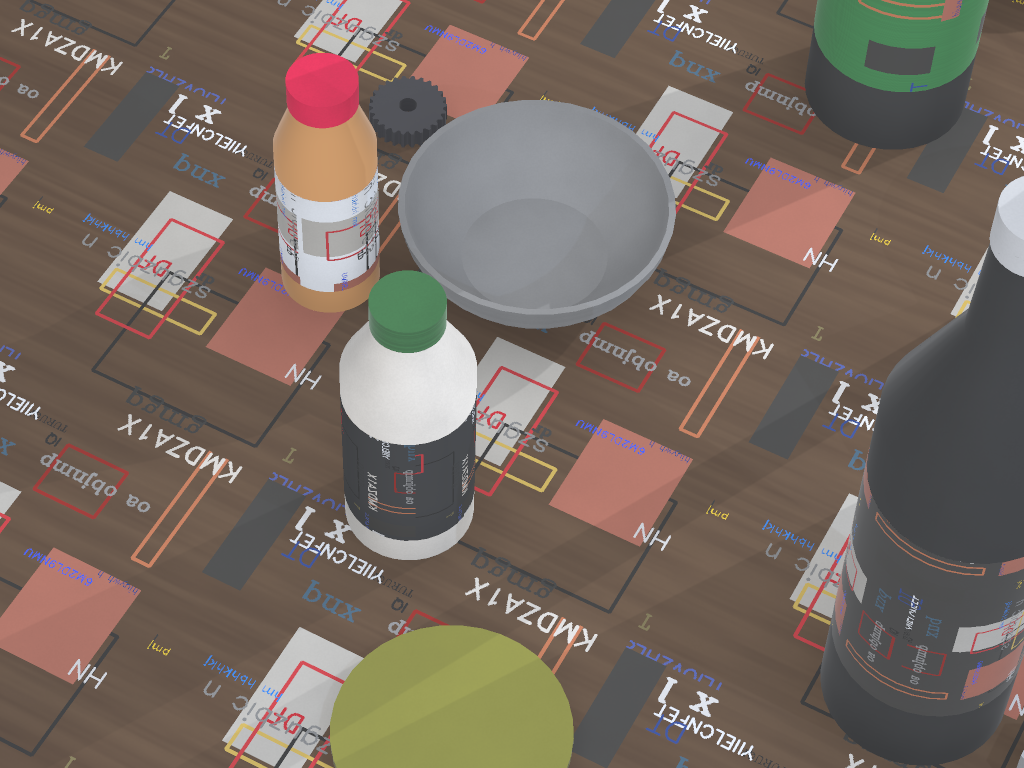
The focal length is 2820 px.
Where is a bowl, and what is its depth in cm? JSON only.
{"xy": [536, 212], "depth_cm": 127.9}
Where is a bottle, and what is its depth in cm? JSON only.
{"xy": [326, 187], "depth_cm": 117.8}
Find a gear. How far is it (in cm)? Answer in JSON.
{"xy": [401, 101], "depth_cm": 131.1}
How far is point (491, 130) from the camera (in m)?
1.274
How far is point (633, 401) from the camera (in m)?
1.223
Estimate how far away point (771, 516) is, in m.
1.190
